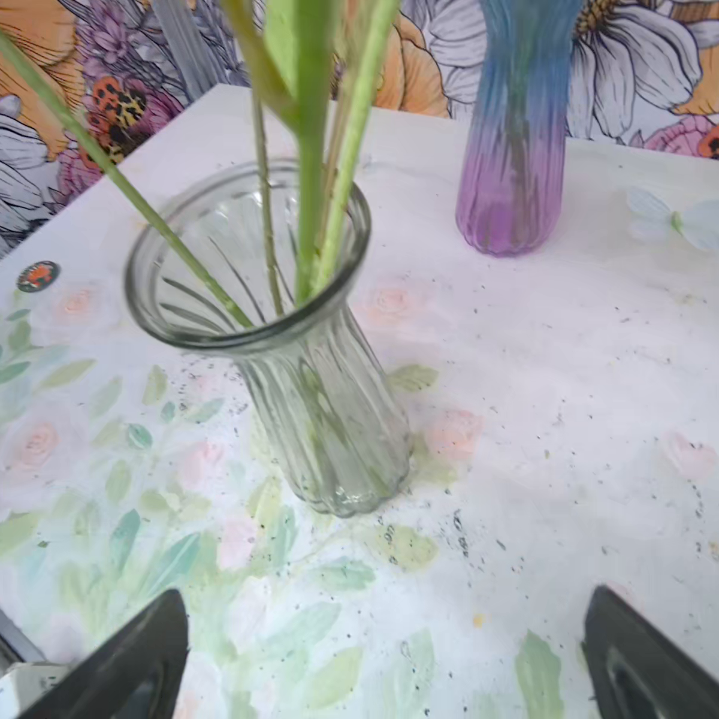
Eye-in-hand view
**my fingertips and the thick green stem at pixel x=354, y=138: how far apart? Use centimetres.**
about 14.6 cm

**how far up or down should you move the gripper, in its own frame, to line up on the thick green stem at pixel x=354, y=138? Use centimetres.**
9.5 cm up

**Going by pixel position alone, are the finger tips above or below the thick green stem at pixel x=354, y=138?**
below

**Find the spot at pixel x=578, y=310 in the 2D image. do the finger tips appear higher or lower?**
lower

